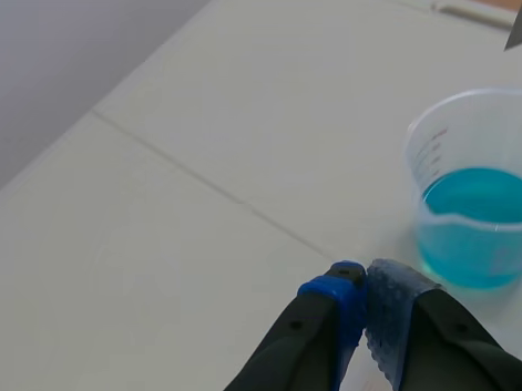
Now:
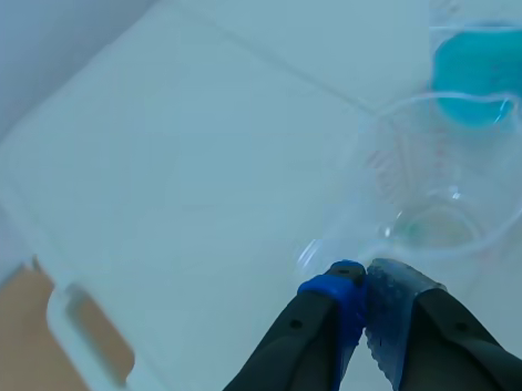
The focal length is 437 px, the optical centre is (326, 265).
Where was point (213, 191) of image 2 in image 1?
[163, 363]
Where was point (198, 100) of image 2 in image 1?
[141, 239]
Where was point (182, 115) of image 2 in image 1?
[122, 259]
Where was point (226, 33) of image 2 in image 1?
[171, 155]
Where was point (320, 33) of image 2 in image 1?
[279, 158]
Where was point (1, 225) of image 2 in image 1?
out of view
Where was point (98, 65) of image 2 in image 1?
[19, 191]
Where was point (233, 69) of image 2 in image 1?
[180, 200]
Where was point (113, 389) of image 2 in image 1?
out of view
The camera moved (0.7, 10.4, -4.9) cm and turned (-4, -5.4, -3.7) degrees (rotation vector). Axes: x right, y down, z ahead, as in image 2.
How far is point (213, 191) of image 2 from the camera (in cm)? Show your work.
Same point in image 1: (163, 363)
Lens distortion: small
Without the rotation = (163, 363) rotated by (4, 5.4, 3.7) degrees = (205, 320)
Disparity in y = 320 - 191 = 129 px
Pixels from centre = 320 - 265 = 55 px
Depth = (focal length * move down - pixels from centre * move ahead) / disparity = (437 * 10.4 - 55 * (-4.9)) / 129 = (4544.8 - (-269.5)) / 129 = 4814.3 / 129 = 37.3 cm
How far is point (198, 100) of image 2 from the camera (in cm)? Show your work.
Same point in image 1: (141, 239)
Lens distortion: small
Without the rotation = (141, 239) rotated by (4, 5.4, 3.7) degrees = (190, 199)
Disparity in y = 199 - 100 = 99 px
Pixels from centre = 199 - 265 = -66 px
Depth = (focal length * move down - pixels from centre * move ahead) / disparity = (437 * 10.4 - (-66) * (-4.9)) / 99 = (4544.8 - 323.4) / 99 = 4221.4 / 99 = 42.6 cm
